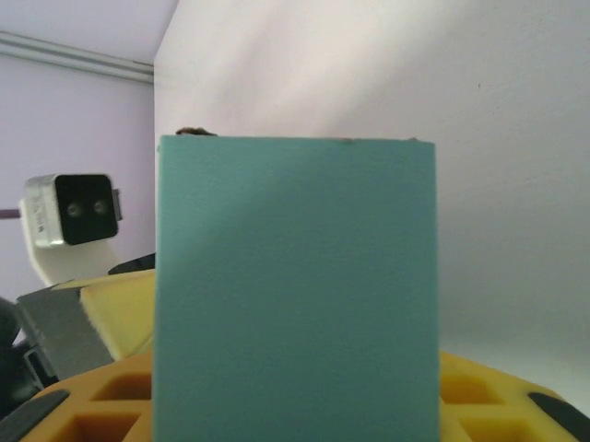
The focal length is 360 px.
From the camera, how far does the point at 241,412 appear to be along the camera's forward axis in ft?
0.17

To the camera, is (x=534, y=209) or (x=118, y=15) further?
(x=118, y=15)

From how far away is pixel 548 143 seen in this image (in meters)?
0.12

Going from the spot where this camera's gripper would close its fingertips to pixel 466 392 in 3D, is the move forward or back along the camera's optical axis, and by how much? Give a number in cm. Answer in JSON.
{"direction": "back", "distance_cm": 2.5}

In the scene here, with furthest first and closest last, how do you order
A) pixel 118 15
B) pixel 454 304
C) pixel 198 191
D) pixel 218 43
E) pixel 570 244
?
pixel 118 15, pixel 218 43, pixel 454 304, pixel 570 244, pixel 198 191

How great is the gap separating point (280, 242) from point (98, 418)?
42mm

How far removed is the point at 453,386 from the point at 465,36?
0.434ft

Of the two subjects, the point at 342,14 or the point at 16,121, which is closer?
the point at 342,14

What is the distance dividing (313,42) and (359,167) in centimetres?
20.5

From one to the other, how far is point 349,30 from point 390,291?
18.8cm

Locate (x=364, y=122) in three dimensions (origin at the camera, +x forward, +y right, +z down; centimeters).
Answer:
(19.0, 3.6, -5.2)

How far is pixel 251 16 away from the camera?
311 mm

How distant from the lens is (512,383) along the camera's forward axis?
6.6 cm

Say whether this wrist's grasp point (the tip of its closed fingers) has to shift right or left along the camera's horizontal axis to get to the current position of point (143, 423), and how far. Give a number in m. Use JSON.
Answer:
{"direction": "left", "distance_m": 0.026}

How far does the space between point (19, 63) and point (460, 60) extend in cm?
71.5

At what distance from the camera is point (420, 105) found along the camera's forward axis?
159 millimetres

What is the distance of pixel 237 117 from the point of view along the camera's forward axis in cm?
33.5

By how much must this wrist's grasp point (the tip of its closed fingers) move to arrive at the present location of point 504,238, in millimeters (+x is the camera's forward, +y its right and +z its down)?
(35, 74, -29)

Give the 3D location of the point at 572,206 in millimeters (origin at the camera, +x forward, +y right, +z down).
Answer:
(111, 86, -4)

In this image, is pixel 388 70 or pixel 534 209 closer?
pixel 534 209

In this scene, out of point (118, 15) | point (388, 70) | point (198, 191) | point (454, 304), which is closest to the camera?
point (198, 191)

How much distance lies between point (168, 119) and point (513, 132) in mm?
548

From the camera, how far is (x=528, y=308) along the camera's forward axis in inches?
4.78

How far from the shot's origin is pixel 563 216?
0.11 meters

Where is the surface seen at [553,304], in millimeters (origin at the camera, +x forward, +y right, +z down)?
(115, 83, 27)

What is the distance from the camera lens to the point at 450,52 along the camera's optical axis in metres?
0.15

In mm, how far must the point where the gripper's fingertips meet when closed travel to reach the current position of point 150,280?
89
